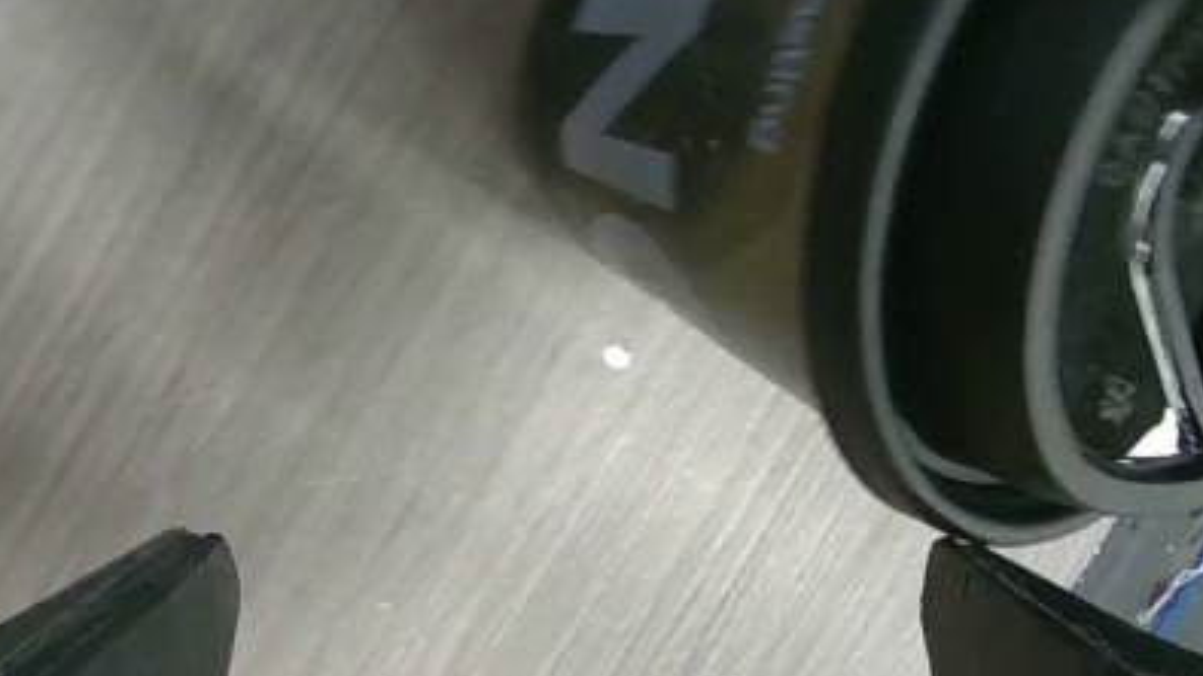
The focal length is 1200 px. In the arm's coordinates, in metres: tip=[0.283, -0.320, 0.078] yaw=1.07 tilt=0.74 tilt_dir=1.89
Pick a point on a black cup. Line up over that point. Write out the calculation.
Black cup: at (839, 74)
Going straight down, the gripper lands at: (374, 408)
Offset right in the image ≈ 0.017 m
Offset up in the image ≈ 0.059 m
Image right, in the arm's axes = (cos(yaw), sin(yaw)) = (cos(1.07), sin(1.07)) = (0.480, 0.877)
Image up, in the arm's axes = (-sin(yaw), cos(yaw)) = (-0.877, 0.480)
Move = offset right × image right + offset up × image up = 0.017 × (0.480, 0.877) + 0.059 × (-0.877, 0.480) = (-0.044, 0.043) m
Goal = tip + move = (0.283, -0.320) + (-0.044, 0.043) = (0.239, -0.277) m
Distance to move = √((-0.044)² + 0.043²) = 0.062 m
Lined up to begin with (within 0.02 m)? 0.062 ≥ 0.02, so no
